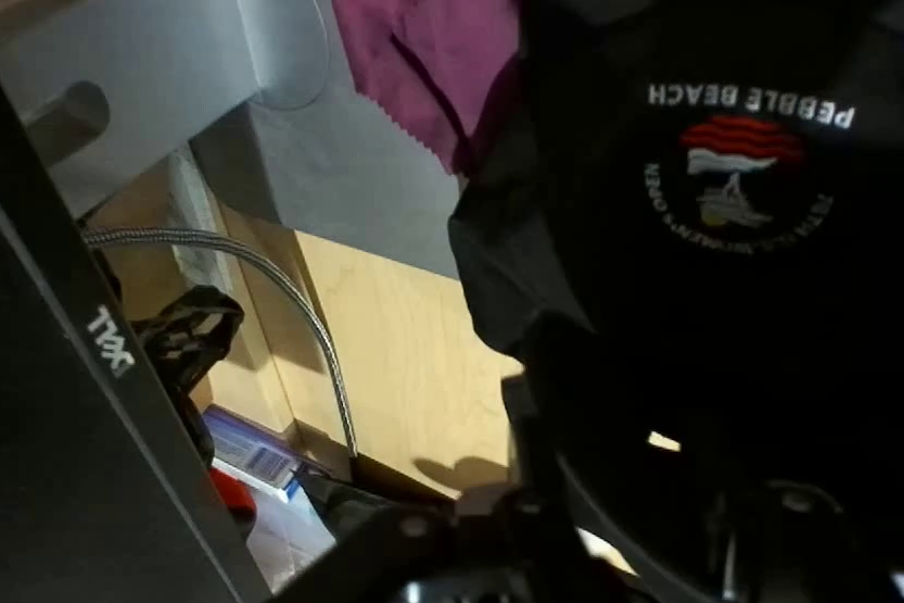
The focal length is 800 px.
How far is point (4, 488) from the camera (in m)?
0.22
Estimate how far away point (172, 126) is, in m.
0.33
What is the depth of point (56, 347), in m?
0.21
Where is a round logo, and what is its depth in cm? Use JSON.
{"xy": [737, 199], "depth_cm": 22.7}
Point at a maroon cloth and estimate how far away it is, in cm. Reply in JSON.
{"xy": [429, 47], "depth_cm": 30.8}
